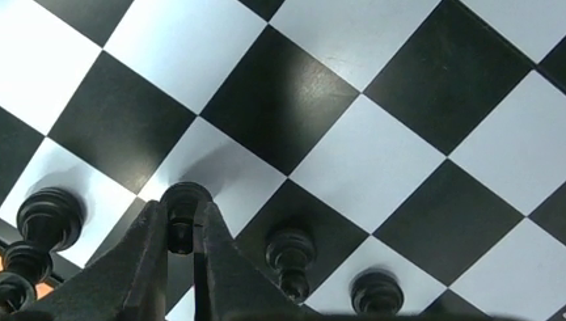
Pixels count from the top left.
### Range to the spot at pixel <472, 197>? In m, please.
I'd estimate 0.171m.

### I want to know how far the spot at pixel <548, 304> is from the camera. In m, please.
I'd estimate 0.188m.

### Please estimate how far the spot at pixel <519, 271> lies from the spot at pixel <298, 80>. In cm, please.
That's roughly 9.1cm.

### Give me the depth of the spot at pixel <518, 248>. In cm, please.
The spot at pixel <518, 248> sits about 17.9cm away.

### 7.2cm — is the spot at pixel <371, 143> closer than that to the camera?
no

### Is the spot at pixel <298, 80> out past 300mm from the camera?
no

